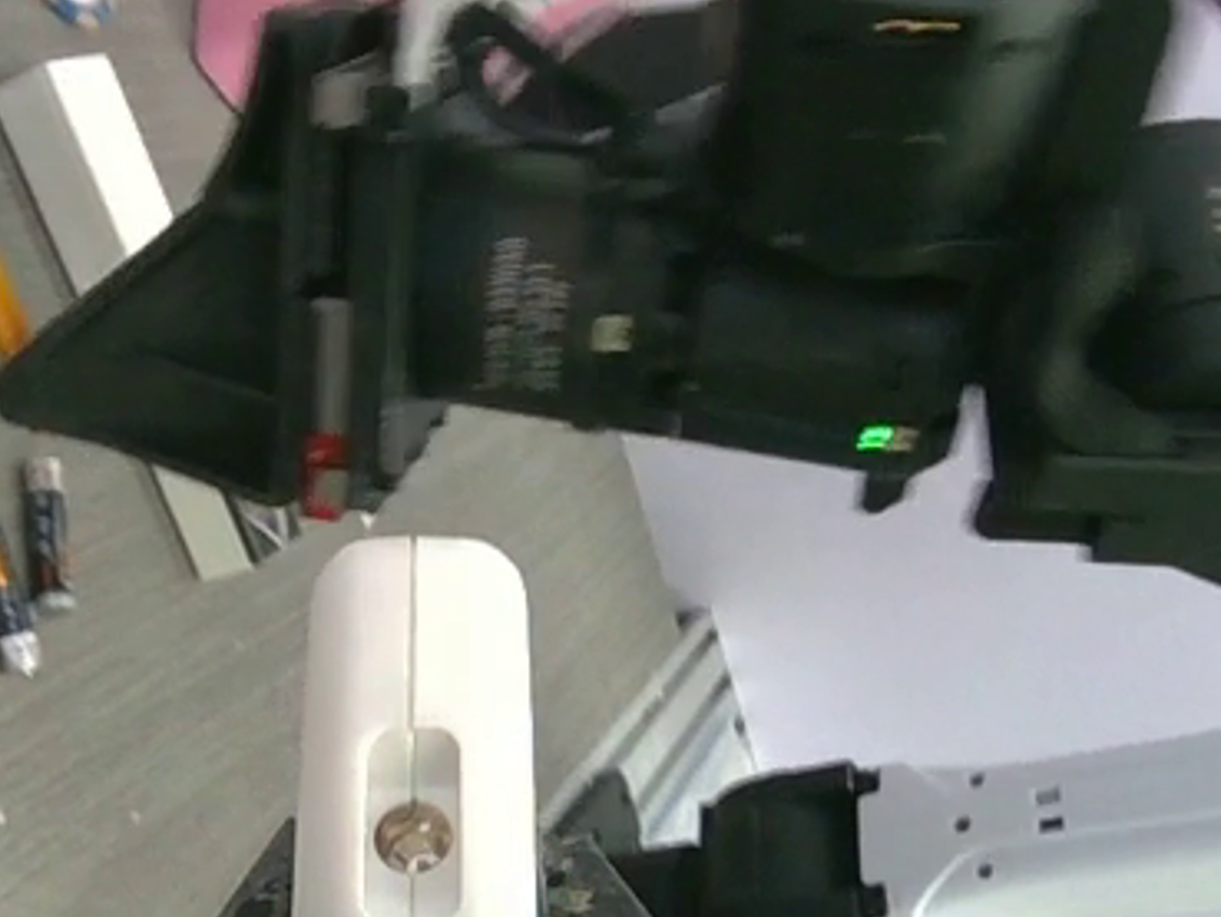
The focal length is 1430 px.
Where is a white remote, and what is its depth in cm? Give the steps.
Location: (415, 802)
Endpoints: (296, 905), (537, 905)
Size in the image = 537 - 296 = 241 px
True size ≈ 1.6 cm
Distance = focal length · true size / size in the image = 1430 · 1.6 / 241 = 9.5 cm
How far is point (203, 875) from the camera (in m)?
0.42
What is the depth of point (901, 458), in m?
0.28
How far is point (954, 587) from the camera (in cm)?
80.0
